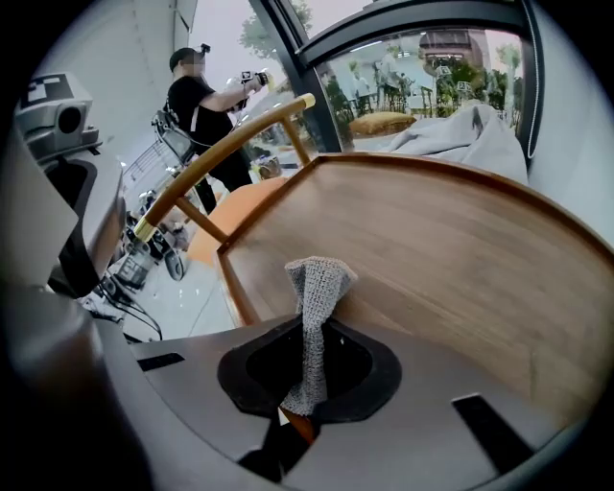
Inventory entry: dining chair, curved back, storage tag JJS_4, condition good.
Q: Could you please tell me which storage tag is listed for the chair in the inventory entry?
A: The storage tag listed for the chair is JJS_4.
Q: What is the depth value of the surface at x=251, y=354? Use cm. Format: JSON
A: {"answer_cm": 5.7}
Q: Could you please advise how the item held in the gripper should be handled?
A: Grip it gently, avoid snagging.
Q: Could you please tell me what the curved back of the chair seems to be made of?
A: It seems to be made of wood.
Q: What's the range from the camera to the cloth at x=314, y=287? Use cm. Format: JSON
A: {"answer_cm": 9.3}
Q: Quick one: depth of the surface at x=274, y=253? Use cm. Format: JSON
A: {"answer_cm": 18.2}
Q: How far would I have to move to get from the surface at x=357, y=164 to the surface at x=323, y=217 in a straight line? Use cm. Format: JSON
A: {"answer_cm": 12.7}
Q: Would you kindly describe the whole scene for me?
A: A gripper holds a bunched grey cloth over a wooden tabletop with a raised rim, and a chair with a curved wooden back stands beside it. A person in a black shirt and cap stands in the background holding some equipment. Large dark-framed windows look out on greenery, with more grey fabric lying near them.
